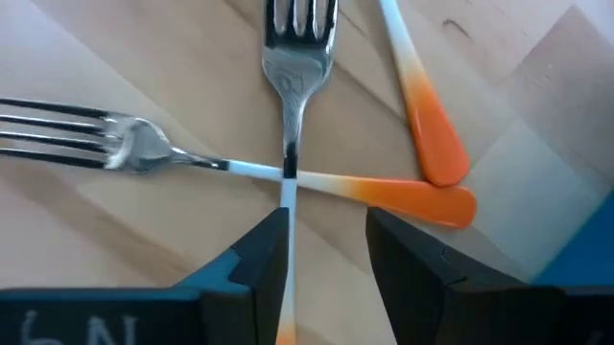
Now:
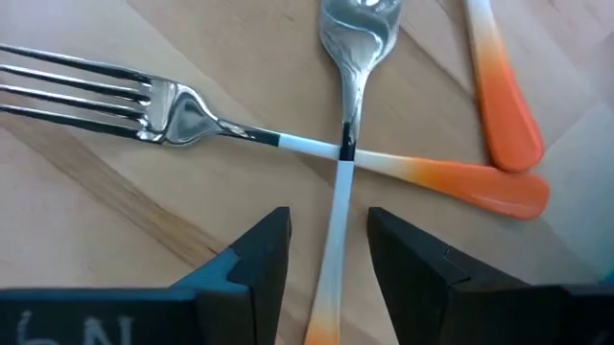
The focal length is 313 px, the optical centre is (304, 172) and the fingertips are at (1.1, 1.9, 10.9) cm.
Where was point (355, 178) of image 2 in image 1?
[298, 197]
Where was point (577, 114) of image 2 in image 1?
[498, 133]
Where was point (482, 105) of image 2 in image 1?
[413, 129]
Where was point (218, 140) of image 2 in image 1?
[174, 167]
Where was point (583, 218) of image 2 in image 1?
[508, 225]
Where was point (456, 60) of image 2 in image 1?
[385, 89]
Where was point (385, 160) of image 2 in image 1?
[326, 180]
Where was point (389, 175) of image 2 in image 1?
[330, 193]
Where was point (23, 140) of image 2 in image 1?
[4, 175]
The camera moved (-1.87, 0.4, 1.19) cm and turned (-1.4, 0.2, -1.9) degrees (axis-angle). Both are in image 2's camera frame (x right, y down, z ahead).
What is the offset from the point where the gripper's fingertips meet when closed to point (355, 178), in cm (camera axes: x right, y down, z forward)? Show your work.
Match in image 1: (298, 197)
Lens distortion: small
Corrected for the turn = (298, 197) rotated by (1.4, -0.2, 1.9) degrees = (296, 189)
Parallax in x = 296 - 355 = -59 px
Pixels from centre = 296 - 304 = -8 px
Depth = (focal length * move right - pixels from centre * move ahead) / parallax = (313 * (-1.87) - (-8) * 1.19) / (-59) = (-585.31 - (-9.52)) / (-59) = -575.79 / (-59) = 9.8 cm
Right of the camera = (x - centre x) * depth / focal length = (355 - 304) * 9.8 / 313 = 1.6 cm
Down from the camera = (y - centre y) * depth / focal length = (178 - 172) * 9.8 / 313 = 0.2 cm
From the fingertips = (right, down, depth) - fingertips = (1.6, 0.2, 9.8) - (1.1, 1.9, 10.9) = (0.5, -1.7, -1.1) cm
Between the fingers? no
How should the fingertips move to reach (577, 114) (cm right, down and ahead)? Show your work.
Match in image 1: (498, 133)
Lens distortion: small
Corrected for the turn = (498, 133) rotated by (1.4, -0.2, 1.9) degrees = (498, 132)
Parallax in x = 498 - 577 = -79 px
Pixels from centre = 498 - 304 = 194 px
Depth = (focal length * move right - pixels from centre * move ahead) / parallax = (313 * (-1.87) - 194 * 1.19) / (-79) = (-585.31 - 230.86) / (-79) = -816.17 / (-79) = 10.3 cm
Right of the camera = (x - centre x) * depth / focal length = (577 - 304) * 10.3 / 313 = 9.0 cm
Down from the camera = (y - centre y) * depth / focal length = (114 - 172) * 10.3 / 313 = -1.9 cm
From the fingertips = (right, down, depth) - fingertips = (9.0, -1.9, 10.3) - (1.1, 1.9, 10.9) = (7.9, -3.8, -0.6) cm
Between the fingers? no
